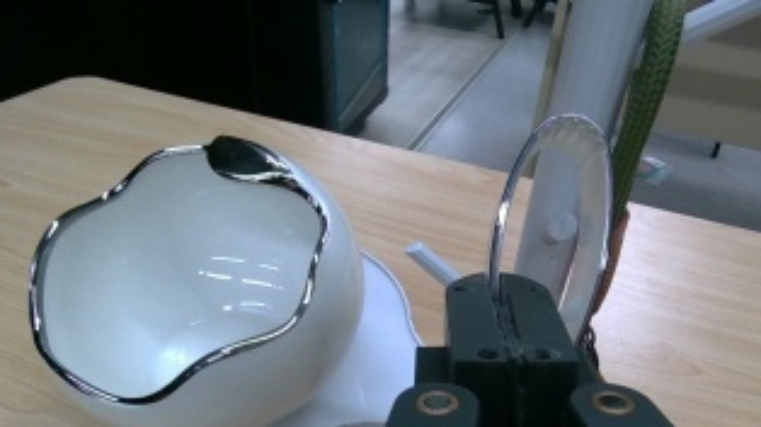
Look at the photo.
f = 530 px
### How far is the white bowl at (195, 272) from where the picture was taken? Measure in cm.
26.8 cm

### Confirm or deny: the white bowl at (195, 272) is wider than 20 cm.
no

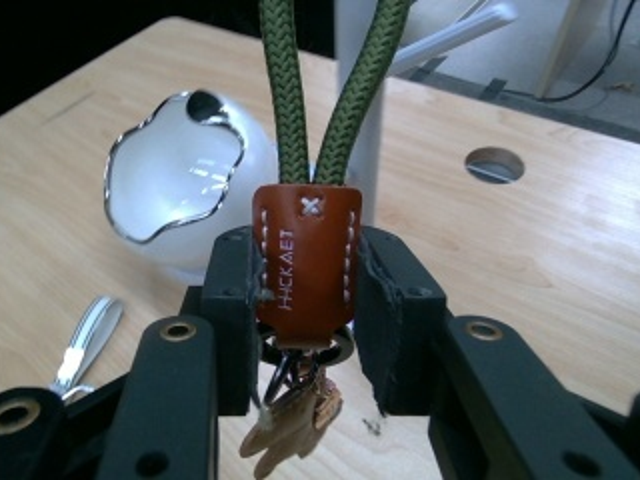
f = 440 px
### How far is the brown leather tag at (307, 215) from where the picture was taken? Measure in cm.
8.8 cm

